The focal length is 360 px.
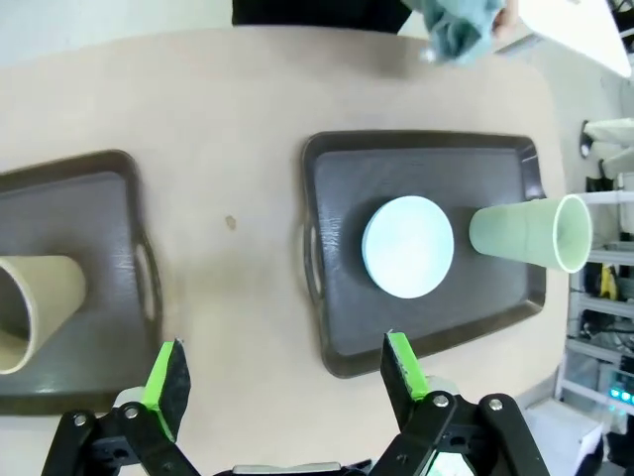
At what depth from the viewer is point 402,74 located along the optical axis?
1.465ft

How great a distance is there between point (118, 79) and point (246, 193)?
0.685 feet

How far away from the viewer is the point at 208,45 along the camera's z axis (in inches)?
14.66

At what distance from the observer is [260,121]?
1.295 ft

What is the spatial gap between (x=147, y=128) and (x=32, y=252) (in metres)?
0.197

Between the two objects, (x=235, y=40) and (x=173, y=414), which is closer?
(x=173, y=414)

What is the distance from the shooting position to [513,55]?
85.2 cm

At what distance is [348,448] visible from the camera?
1.462ft

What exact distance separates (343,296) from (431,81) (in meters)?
0.323

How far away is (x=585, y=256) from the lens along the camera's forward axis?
1.121 ft

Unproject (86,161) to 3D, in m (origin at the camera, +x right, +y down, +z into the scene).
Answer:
(-0.243, -0.087, 0.321)

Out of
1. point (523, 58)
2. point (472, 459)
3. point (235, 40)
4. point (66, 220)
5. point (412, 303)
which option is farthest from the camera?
point (523, 58)

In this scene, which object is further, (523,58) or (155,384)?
(523,58)

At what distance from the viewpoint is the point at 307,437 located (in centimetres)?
42.7

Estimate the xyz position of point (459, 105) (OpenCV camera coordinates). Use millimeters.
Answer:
(211, -203, 475)

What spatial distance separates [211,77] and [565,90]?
92.31 inches

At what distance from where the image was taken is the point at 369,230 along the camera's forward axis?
0.377 metres

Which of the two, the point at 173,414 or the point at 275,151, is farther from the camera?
the point at 275,151

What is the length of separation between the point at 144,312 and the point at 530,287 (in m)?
0.568

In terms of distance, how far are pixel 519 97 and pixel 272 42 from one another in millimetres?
420

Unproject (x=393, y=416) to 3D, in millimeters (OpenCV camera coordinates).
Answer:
(110, 246, 463)

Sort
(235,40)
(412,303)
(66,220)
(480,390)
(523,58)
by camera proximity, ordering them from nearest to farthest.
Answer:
(66,220) → (235,40) → (412,303) → (480,390) → (523,58)

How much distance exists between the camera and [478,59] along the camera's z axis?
487 millimetres
